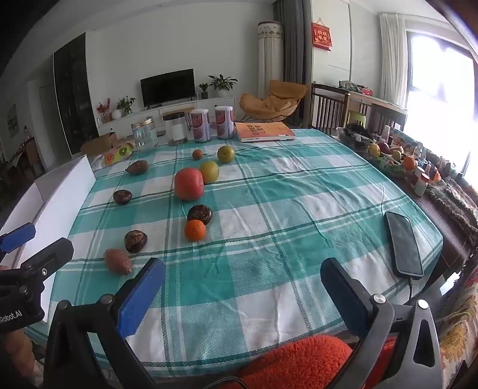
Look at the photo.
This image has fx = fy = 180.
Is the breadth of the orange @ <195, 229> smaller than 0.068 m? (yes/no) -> Yes
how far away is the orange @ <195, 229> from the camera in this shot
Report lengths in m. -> 0.280 m
